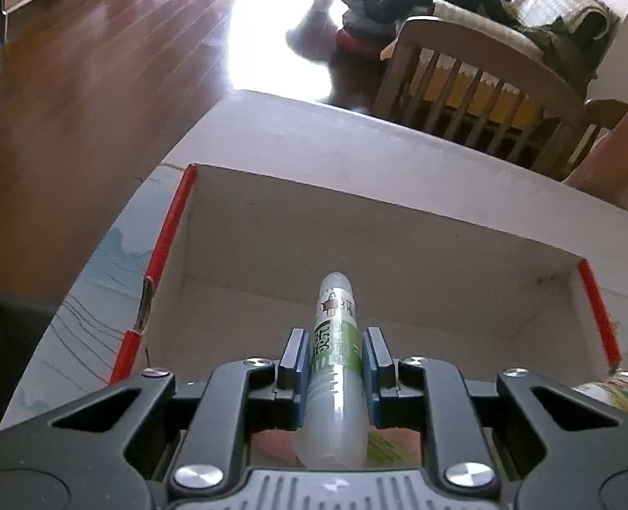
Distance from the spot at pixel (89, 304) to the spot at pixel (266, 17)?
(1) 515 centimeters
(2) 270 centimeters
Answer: 2
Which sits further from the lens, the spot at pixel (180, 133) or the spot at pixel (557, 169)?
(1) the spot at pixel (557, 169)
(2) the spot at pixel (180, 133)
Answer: 2
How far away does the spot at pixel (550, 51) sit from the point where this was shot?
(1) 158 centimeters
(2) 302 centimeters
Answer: 1
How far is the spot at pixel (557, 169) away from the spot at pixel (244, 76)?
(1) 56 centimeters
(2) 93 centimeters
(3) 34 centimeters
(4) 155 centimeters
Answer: 4
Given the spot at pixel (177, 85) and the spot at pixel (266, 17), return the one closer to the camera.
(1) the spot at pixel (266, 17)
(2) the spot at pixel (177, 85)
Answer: 2
